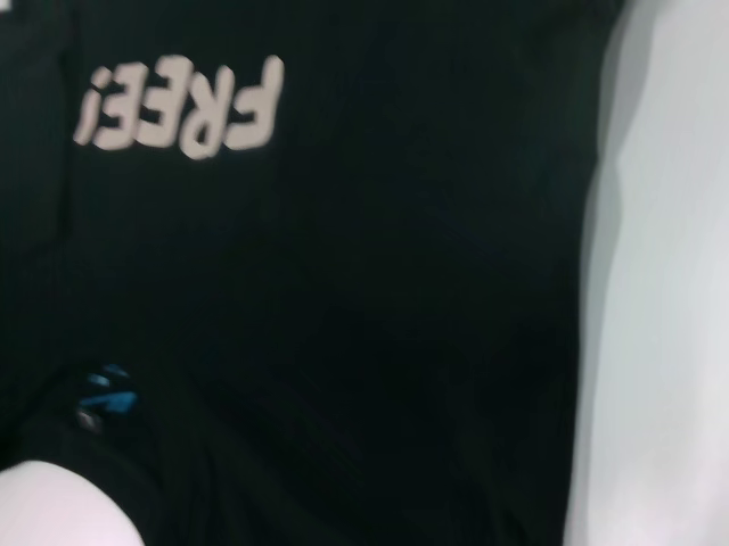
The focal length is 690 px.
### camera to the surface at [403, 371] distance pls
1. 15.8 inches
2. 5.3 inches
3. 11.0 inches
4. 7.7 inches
3

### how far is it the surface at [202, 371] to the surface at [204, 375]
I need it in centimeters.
0.3 centimeters.

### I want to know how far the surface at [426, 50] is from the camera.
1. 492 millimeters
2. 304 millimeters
2

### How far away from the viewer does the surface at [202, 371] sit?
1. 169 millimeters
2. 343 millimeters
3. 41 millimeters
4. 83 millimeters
2

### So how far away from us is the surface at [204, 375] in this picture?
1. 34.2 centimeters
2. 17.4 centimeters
1

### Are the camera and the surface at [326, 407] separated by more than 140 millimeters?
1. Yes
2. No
1

